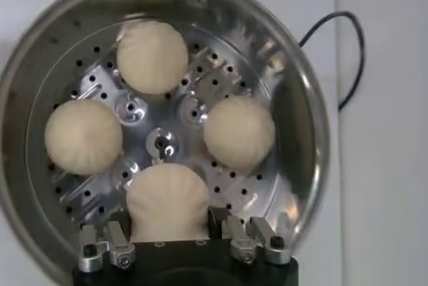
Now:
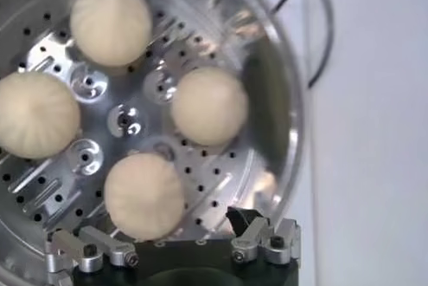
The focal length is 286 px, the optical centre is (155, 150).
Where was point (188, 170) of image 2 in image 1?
[217, 189]
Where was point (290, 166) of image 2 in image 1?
[314, 191]
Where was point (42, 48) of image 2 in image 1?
[92, 78]
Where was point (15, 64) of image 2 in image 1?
[69, 92]
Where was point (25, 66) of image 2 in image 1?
[77, 93]
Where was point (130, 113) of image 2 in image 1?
[167, 136]
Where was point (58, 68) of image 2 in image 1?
[104, 95]
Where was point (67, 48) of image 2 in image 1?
[112, 77]
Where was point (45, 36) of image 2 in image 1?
[94, 67]
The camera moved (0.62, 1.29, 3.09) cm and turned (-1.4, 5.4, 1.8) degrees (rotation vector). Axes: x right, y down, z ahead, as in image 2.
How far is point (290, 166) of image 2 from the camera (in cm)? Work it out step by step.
Match in image 1: (314, 191)
Lens distortion: small
Without the rotation = (314, 191) rotated by (1.4, -5.4, -1.8) degrees = (281, 178)
Shift in y = 178 − 166 = 12 px
Pixels from centre = 178 − 150 = 28 px
Depth = (focal length × move down − pixels from centre × move ahead) / shift = (286 × 1.29 − 28 × 3.09) / 12 = (368.94 − 86.52) / 12 = 282.42 / 12 = 23.5 cm
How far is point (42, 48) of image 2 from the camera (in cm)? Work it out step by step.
Match in image 1: (92, 78)
Lens distortion: small
Without the rotation = (92, 78) rotated by (1.4, -5.4, -1.8) degrees = (60, 71)
Shift in y = 71 − 48 = 23 px
Pixels from centre = 71 − 150 = -79 px
Depth = (focal length × move down − pixels from centre × move ahead) / shift = (286 × 1.29 − (-79) × 3.09) / 23 = (368.94 − (-244.11)) / 23 = 613.05 / 23 = 26.7 cm
